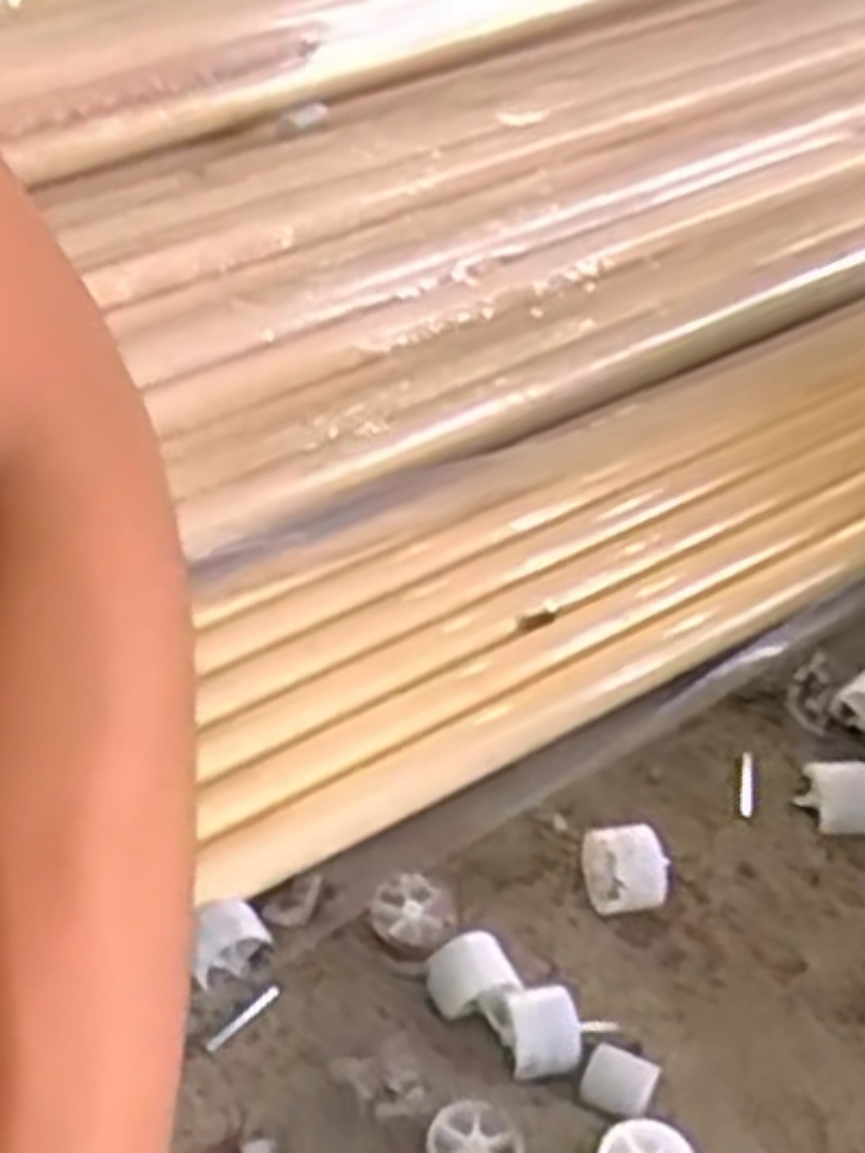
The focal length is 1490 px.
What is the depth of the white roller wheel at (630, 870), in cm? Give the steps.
Edge pixels: (624, 824), (624, 914)
Real size ≈ 3.8 cm
Apparent size = 914 − 824 = 90 px
Distance from the camera = focal length × real size / apparent size = 1490 × 3.8 / 90 = 62.9 cm
